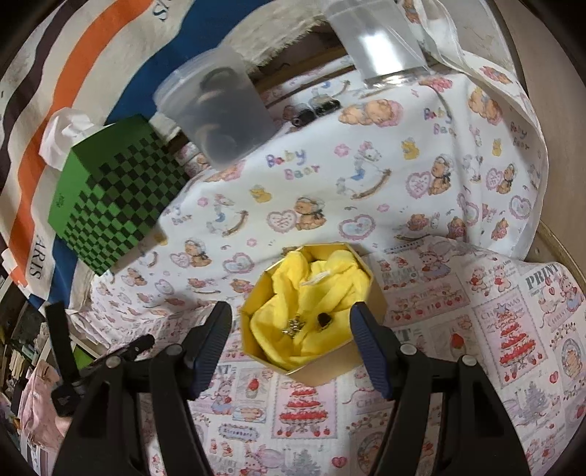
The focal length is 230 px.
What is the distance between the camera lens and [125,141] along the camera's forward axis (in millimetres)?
188

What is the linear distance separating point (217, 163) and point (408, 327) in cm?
21.8

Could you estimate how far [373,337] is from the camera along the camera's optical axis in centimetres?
8.2

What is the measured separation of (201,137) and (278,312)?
0.18 meters

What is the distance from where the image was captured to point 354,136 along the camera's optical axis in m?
0.14

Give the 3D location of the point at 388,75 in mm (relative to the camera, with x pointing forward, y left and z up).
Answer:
(151, -92, 163)

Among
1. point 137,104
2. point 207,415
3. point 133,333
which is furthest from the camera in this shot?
point 133,333

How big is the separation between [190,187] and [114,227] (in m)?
0.10

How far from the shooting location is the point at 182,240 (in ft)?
0.73

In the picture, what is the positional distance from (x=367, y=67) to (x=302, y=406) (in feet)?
0.98

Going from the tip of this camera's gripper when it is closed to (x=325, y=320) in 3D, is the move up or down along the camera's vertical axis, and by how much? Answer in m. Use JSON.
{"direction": "down", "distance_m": 0.022}

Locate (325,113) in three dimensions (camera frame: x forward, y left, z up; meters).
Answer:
(0.156, -0.027, 0.107)

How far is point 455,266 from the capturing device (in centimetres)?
16.4

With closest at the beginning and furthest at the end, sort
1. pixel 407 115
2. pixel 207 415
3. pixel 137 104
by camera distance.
pixel 407 115
pixel 207 415
pixel 137 104

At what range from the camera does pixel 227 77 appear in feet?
0.47

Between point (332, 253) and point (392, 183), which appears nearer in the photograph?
point (392, 183)

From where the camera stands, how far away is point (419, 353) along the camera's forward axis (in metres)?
0.07

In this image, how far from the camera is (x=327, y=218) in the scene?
0.20 metres

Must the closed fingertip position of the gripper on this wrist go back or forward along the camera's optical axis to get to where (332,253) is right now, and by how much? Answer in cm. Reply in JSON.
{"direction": "forward", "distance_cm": 6.2}

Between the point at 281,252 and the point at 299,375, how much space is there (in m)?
0.13

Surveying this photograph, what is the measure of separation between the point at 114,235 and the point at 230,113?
18.0 cm

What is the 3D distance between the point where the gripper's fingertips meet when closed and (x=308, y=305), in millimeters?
74

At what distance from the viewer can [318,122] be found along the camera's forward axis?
0.15 metres

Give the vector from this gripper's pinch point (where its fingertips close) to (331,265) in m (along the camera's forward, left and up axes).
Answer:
(0.052, -0.031, 0.021)

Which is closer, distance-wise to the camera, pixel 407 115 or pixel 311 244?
pixel 407 115

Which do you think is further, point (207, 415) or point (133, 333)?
point (133, 333)

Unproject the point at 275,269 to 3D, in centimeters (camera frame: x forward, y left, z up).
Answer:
(22.9, 1.6, -2.3)
